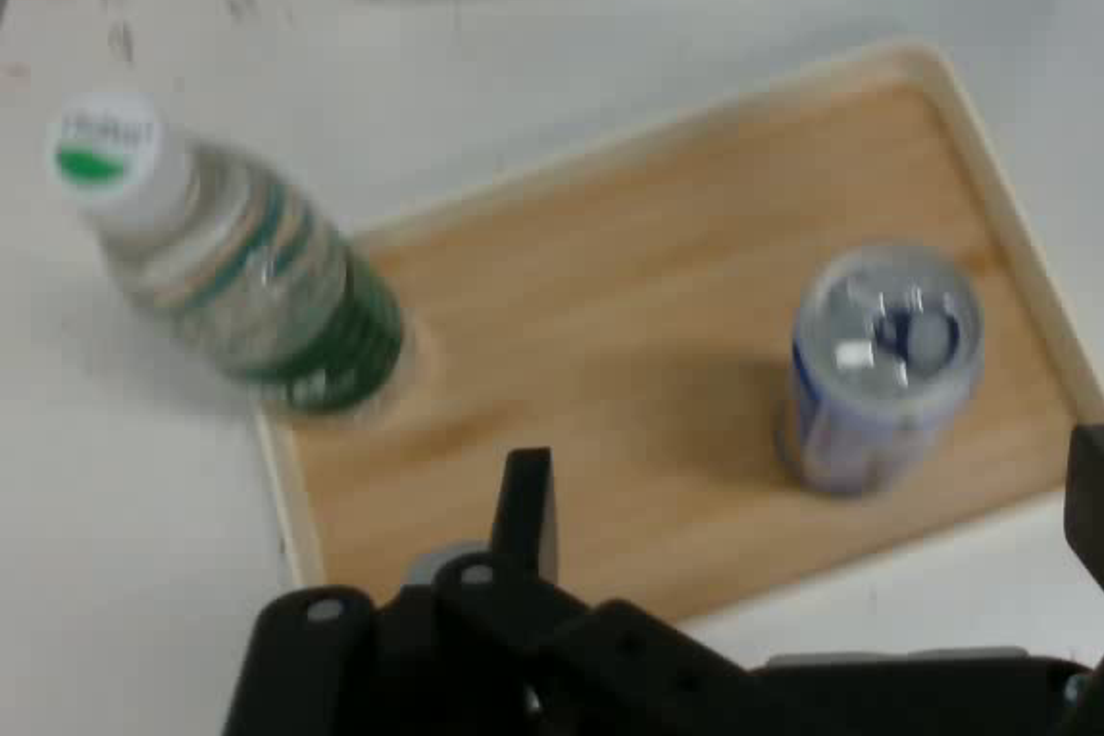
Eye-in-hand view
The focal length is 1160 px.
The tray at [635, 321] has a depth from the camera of 44.9 cm.
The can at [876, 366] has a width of 5.0 cm.
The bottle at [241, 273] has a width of 5.4 cm.
